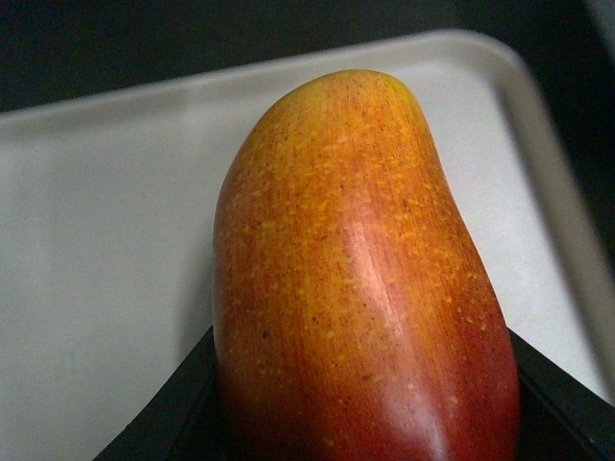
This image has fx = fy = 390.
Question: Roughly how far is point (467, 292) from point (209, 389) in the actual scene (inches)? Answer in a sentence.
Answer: Point (467, 292) and point (209, 389) sit about 2.0 inches from each other.

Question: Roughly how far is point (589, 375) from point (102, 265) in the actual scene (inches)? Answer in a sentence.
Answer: Point (589, 375) and point (102, 265) sit about 6.6 inches from each other.

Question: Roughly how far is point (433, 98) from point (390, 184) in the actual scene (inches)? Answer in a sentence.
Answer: Point (433, 98) and point (390, 184) sit about 4.0 inches from each other.

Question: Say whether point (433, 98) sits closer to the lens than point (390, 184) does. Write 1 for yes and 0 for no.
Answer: 0

